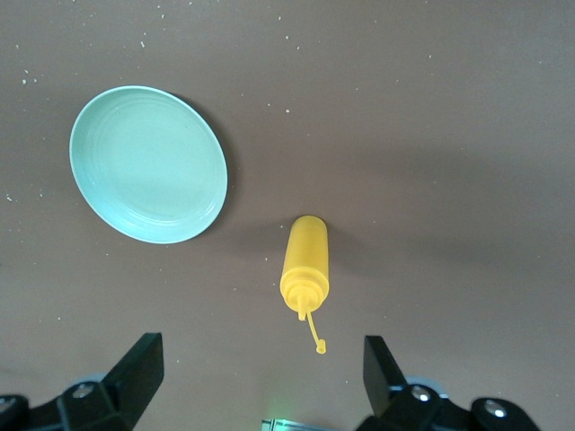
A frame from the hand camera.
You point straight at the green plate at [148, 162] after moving 17 cm left and 10 cm up.
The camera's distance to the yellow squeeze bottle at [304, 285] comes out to 32 cm.
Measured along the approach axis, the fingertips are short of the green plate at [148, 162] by 30 cm.
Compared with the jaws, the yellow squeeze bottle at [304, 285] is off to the right.
